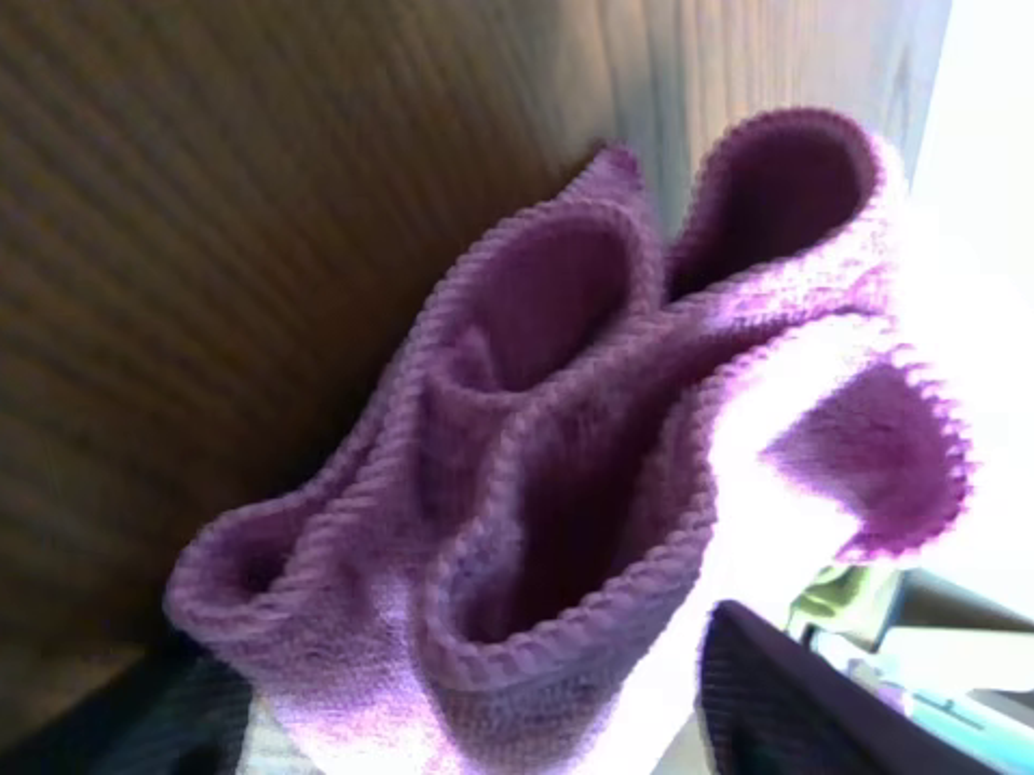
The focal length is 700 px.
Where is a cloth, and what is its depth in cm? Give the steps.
Pixel: (655, 400)
Edges: (287, 730), (902, 230)
Size in the image = sqrt((902 - 287)^2 + (730 - 230)^2) = 793 px
Physical size ≈ 10.0 cm
Depth = focal length * physical size / size in the image = 700 * 10.0 / 793 = 8.8 cm
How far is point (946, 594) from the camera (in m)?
1.287
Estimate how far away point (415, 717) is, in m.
0.096
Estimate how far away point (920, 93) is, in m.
0.397
